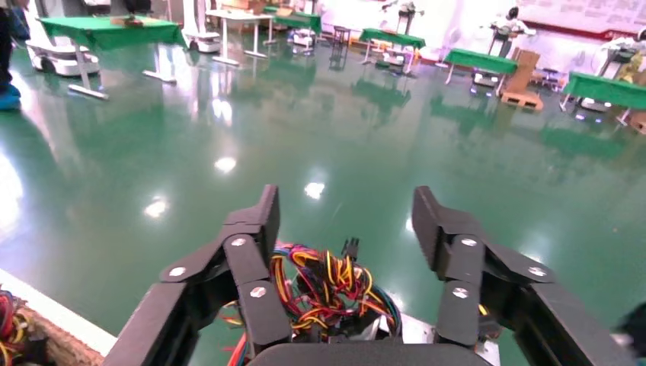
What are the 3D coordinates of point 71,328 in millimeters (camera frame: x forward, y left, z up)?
(346, 267, -149)

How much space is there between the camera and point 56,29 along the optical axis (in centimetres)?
204.9

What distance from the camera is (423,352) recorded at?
0.066 m

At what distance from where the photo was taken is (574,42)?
3.938 meters

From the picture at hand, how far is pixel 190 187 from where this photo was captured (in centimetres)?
165.0

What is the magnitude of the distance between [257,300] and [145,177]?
1820 millimetres

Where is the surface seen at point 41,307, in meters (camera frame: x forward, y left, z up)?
(0.360, 0.310, -0.132)

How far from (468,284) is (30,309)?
445 millimetres

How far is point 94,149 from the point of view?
1.816 metres

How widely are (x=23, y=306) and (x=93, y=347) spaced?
0.091 meters

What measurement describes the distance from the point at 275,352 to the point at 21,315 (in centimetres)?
41.0

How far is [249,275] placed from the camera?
0.095 m

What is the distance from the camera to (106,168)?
1.687 meters

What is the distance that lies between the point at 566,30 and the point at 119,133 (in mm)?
4814

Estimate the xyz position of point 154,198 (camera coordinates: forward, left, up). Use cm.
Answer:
(154.7, 80.0, -5.5)

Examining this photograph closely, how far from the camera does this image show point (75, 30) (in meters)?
2.016

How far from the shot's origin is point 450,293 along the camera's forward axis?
8.7cm
